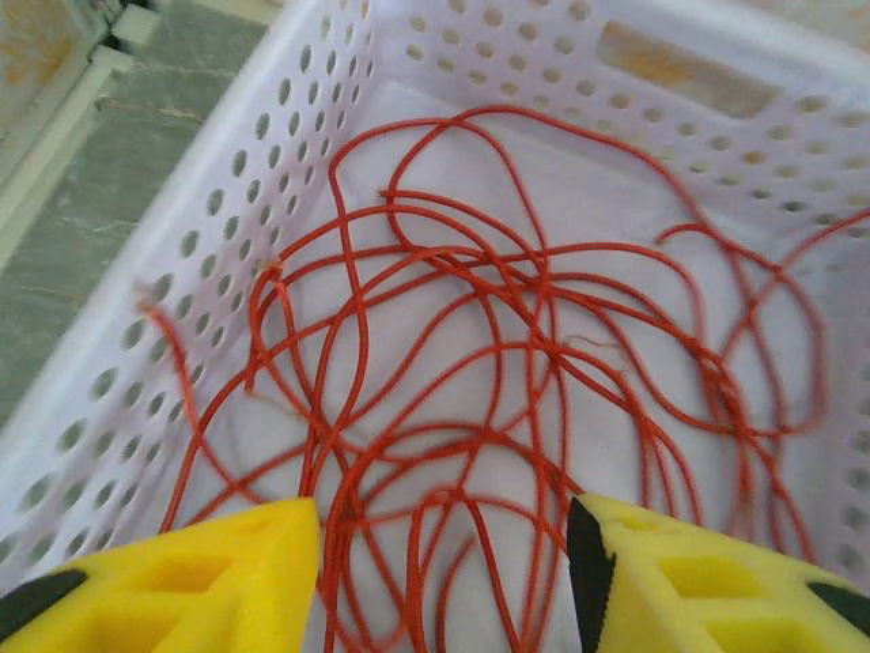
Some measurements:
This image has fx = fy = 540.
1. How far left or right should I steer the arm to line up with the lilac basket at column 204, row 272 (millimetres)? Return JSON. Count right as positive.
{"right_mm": -71}
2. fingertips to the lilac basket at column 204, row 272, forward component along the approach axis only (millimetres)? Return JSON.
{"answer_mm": 84}
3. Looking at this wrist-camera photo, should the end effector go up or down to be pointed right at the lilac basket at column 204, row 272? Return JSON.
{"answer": "up"}
